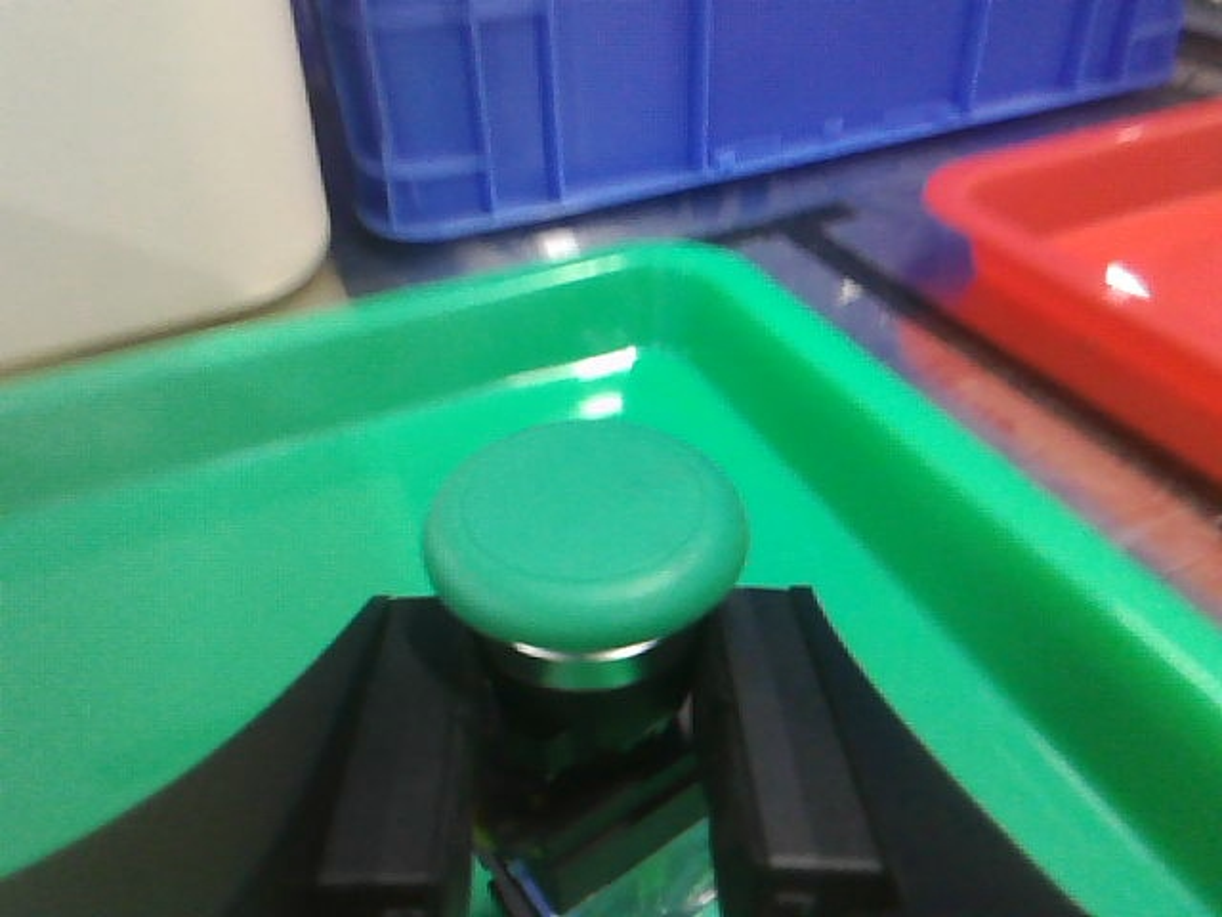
Shifting the green tray at column 214, row 491 onto where the red tray at column 1093, row 228 is means going, along the camera's axes, 29.4 cm right, 9.2 cm up and 9.8 cm forward.
Measured along the camera's axes, the move that sends the red tray at column 1093, row 228 to where the green button at column 587, row 535 is comes to 19.1 cm left, 8.4 cm down and 25.7 cm back.
